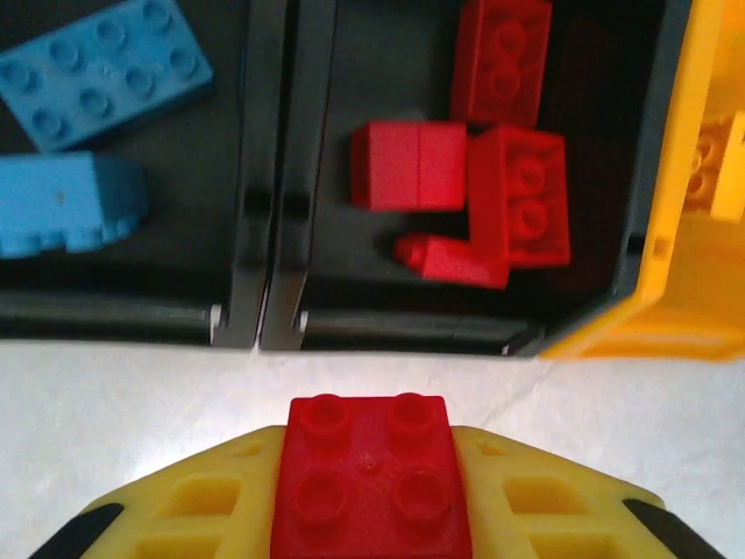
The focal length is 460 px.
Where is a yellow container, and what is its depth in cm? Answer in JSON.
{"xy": [702, 274], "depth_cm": 24.4}
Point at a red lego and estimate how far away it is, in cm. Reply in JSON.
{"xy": [368, 483], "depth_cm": 6.5}
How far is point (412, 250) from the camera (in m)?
0.182
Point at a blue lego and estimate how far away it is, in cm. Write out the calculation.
Location: (76, 203)
Edge pixels: (70, 154), (74, 252)
Apparent span = sqrt((74 - 70)**2 + (252 - 154)**2) = 98 px
Physical span ~ 2.6 cm
Depth = focal length * physical span / apparent span = 460 * 2.6 / 98 = 12.2 cm
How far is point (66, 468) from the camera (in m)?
0.193
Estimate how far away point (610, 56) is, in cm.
15.9
